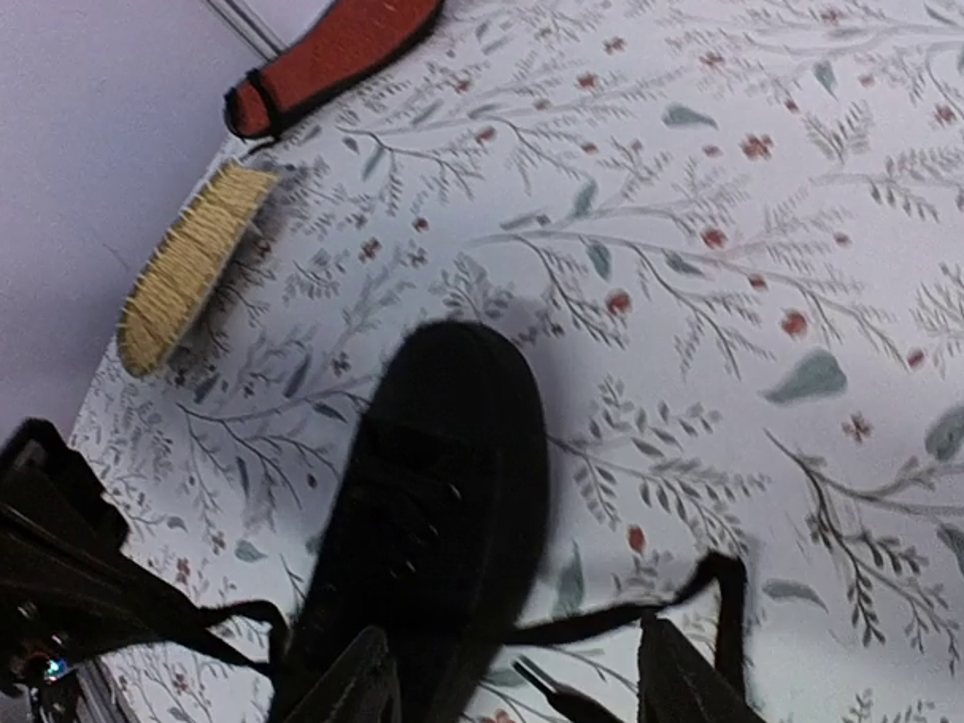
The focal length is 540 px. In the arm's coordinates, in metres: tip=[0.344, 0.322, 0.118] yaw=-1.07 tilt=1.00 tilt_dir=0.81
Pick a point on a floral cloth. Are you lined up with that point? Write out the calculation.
Floral cloth: at (728, 208)
Where the gripper would land if lowered vertically: (644, 636)
Error right in the picture ≈ 0.065 m
Error up in the picture ≈ 0.173 m
Picture right, in the arm's axes = (cos(yaw), sin(yaw)) = (cos(-1.07), sin(-1.07)) = (0.480, -0.877)
Picture up, in the arm's axes = (-sin(yaw), cos(yaw)) = (0.877, 0.480)
Move = error right × picture right + error up × picture up = 0.065 × (0.480, -0.877) + 0.173 × (0.877, 0.480) = (0.183, 0.026) m
New position = tip + move = (0.344, 0.322) + (0.183, 0.026) = (0.527, 0.348) m
Distance to move = √(0.183² + 0.026²) = 0.185 m
Lined up (within 0.02 m)? 0.185 ≥ 0.02, so no
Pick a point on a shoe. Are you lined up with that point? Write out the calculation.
Shoe: at (432, 545)
Where the gripper would land if lowered vertically: (644, 636)
Error right in the picture ≈ -0.065 m
Error up in the picture ≈ 0.036 m
Picture right, in the arm's axes = (cos(yaw), sin(yaw)) = (cos(-1.07), sin(-1.07)) = (0.480, -0.877)
Picture up, in the arm's axes = (-sin(yaw), cos(yaw)) = (0.877, 0.480)
Move = error right × picture right + error up × picture up = -0.065 × (0.480, -0.877) + 0.036 × (0.877, 0.480) = (0.000, 0.074) m
New position = tip + move = (0.344, 0.322) + (0.000, 0.074) = (0.344, 0.396) m
Distance to move = √(0.000² + 0.074²) = 0.074 m
Lined up (within 0.02 m)? 0.074 ≥ 0.02, so no
